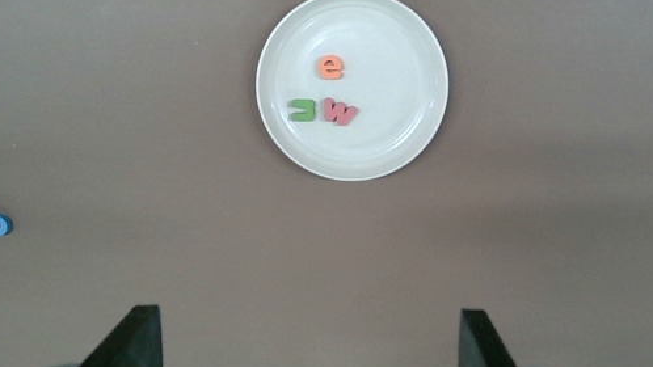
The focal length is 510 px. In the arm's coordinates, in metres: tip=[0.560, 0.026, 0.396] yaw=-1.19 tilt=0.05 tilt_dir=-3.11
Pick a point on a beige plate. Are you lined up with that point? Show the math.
Beige plate: pixel (397, 36)
Spot straight below the gripper: (341, 130)
Offset right in the image ≈ 0.061 m
Offset up in the image ≈ 0.101 m
Image right, in the arm's axes = (cos(yaw), sin(yaw)) = (cos(-1.19), sin(-1.19)) = (0.372, -0.928)
Image up, in the arm's axes = (-sin(yaw), cos(yaw)) = (0.928, 0.372)
Move = offset right × image right + offset up × image up = 0.061 × (0.372, -0.928) + 0.101 × (0.928, 0.372) = (0.116, -0.019) m
New position = tip + move = (0.560, 0.026) + (0.116, -0.019) = (0.676, 0.007) m
Length of the move = √(0.116² + (-0.019)²) = 0.118 m
Lined up (within 0.02 m)? 0.118 ≥ 0.02, so no
